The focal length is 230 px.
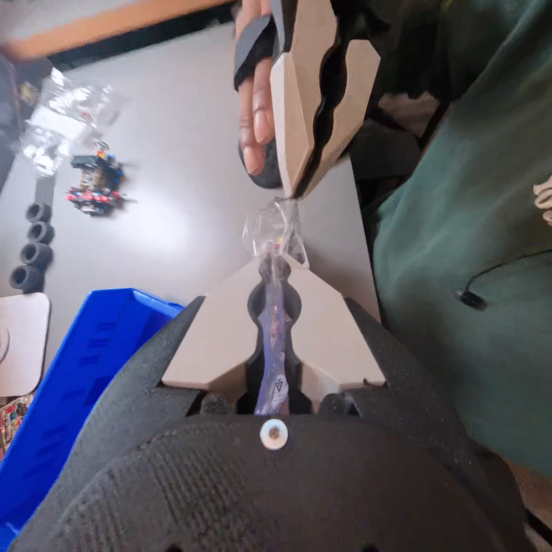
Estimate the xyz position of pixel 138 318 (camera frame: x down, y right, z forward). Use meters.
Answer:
(0.064, -0.209, 0.353)

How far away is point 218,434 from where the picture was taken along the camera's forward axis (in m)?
0.05

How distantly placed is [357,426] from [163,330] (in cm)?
6.6

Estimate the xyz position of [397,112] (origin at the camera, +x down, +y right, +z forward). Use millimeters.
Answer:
(-848, 633, 1204)

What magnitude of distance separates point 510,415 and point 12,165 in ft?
2.94

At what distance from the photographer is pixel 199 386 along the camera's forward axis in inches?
2.49

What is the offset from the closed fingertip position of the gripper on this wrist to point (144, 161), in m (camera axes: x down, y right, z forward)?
(-0.203, -0.248, 0.286)

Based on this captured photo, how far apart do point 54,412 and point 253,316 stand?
35.8 cm

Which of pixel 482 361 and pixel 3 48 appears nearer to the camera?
pixel 482 361

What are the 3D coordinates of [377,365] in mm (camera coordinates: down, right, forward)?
(27, 30, 69)

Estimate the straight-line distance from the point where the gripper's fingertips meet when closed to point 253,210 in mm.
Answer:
249

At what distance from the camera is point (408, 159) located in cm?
42.1

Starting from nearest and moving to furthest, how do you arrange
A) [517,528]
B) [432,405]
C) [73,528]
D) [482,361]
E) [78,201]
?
[73,528] → [432,405] → [482,361] → [517,528] → [78,201]

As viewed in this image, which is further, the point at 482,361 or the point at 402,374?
the point at 482,361

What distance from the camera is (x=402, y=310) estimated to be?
29.0 centimetres

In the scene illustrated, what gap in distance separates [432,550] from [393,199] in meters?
0.38

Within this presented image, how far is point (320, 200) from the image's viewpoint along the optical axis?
0.36 m

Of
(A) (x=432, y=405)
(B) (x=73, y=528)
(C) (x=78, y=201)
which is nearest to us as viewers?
(B) (x=73, y=528)

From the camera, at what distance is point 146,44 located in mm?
506

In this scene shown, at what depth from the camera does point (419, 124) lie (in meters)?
1.17

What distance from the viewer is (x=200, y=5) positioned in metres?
0.44

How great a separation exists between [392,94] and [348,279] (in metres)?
0.26

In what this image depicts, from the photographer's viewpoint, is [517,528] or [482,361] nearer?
[482,361]

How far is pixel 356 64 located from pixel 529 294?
0.21m

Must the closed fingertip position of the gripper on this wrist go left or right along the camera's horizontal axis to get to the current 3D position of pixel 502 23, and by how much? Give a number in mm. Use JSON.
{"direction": "right", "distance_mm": 219}

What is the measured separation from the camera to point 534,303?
0.18m

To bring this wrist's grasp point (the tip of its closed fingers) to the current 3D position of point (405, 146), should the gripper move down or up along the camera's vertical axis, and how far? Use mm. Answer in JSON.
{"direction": "up", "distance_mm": 224}
